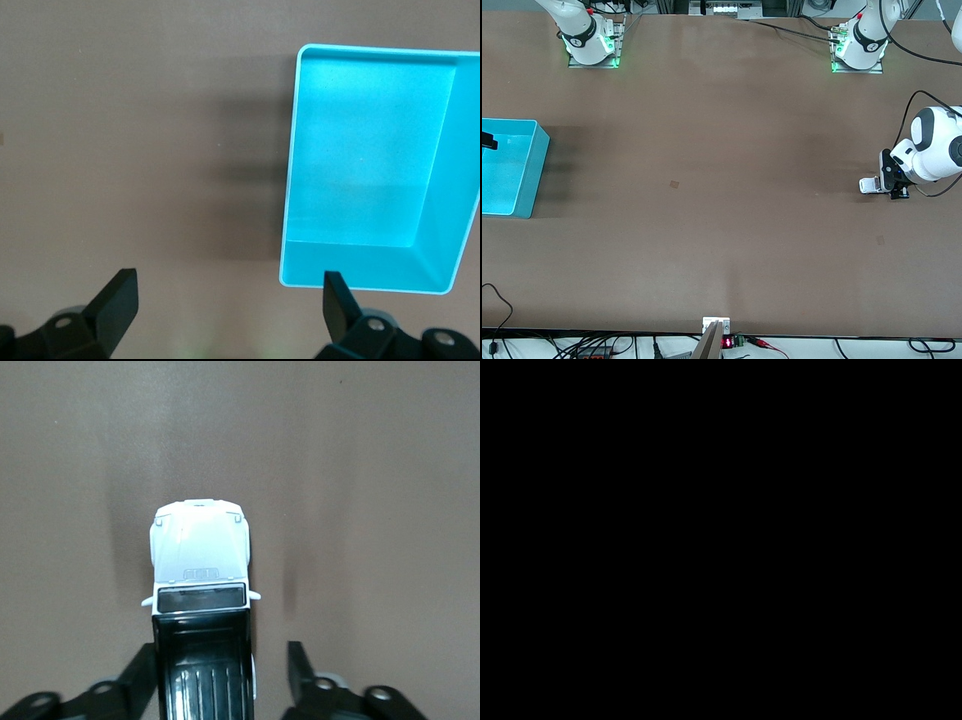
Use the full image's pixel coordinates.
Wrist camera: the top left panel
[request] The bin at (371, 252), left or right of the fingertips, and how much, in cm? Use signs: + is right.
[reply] 20
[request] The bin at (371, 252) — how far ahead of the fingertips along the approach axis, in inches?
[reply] 13
